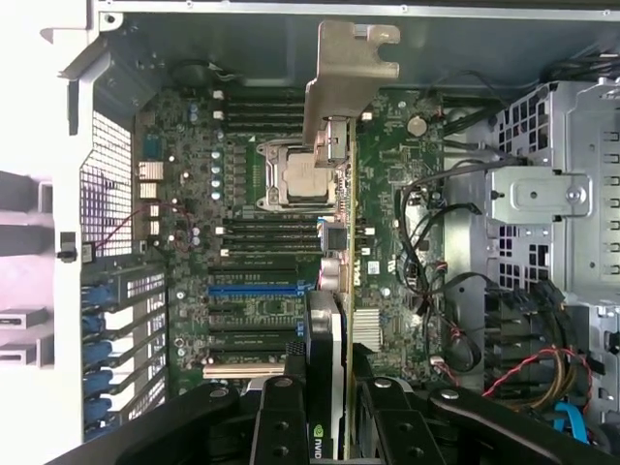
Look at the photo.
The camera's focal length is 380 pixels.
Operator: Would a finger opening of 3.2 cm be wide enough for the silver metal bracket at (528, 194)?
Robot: no
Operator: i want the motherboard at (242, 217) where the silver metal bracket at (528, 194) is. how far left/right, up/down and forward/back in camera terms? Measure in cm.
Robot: 25.2 cm to the right, 1.6 cm up, 7.3 cm back
